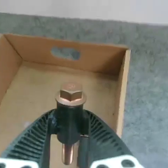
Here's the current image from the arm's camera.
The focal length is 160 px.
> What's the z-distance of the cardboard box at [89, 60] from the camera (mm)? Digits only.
252
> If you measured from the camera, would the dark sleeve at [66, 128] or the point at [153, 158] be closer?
dark sleeve at [66, 128]
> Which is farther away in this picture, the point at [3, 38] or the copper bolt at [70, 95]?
point at [3, 38]
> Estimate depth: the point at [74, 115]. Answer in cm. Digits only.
11.0
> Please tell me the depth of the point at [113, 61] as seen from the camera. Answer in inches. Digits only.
9.5
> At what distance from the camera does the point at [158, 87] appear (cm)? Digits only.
24.6
